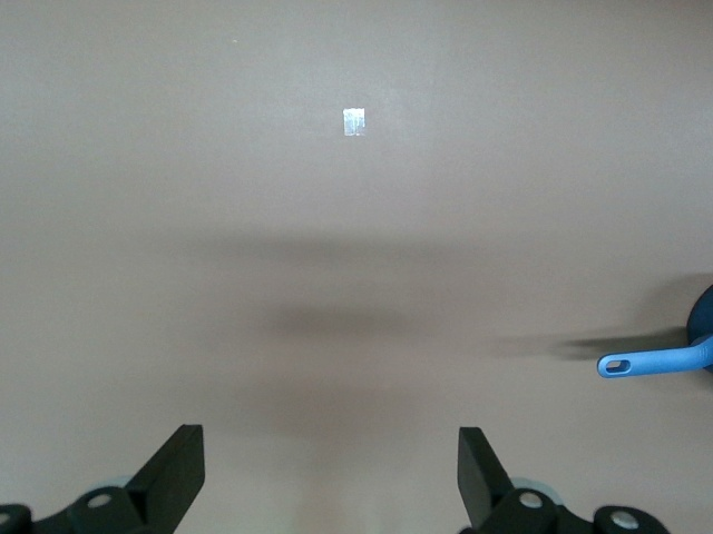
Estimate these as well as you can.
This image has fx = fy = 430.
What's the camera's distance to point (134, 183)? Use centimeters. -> 51.6 cm
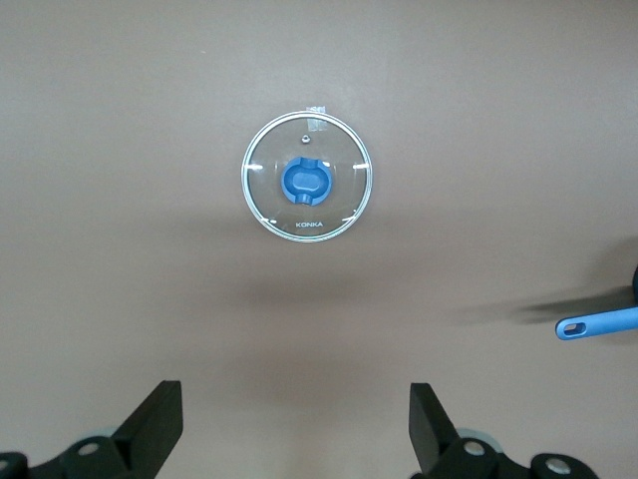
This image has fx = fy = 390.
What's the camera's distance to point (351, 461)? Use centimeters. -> 62.5 cm
